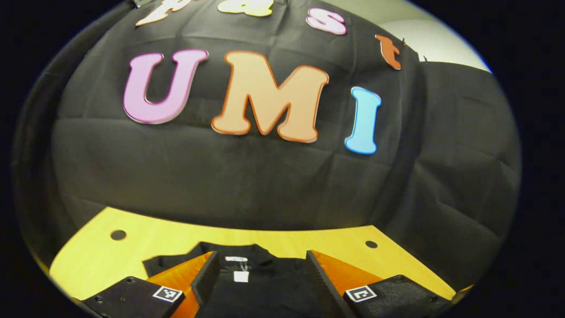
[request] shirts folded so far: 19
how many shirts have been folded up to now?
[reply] 19 shirts have been folded so far.
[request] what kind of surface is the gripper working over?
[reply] a yellow wooden table
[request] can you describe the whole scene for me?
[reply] a gripper with orange fingers and black-and-white markers reaches over a light yellow wooden table, where a piece of black fabric with a white tag is lying. behind it hangs a wrinkled black cloth with big colorful letters on it, including a purple u, an orange m and a blue i. the view is rounded and dark at the edges, like a fisheye lens.
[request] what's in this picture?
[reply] a fisheye view of a gripper over a yellow wooden table with some black fabric on it, in front of a black backdrop with colorful letters.
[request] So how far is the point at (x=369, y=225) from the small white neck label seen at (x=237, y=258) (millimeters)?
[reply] Just about 606 mm.
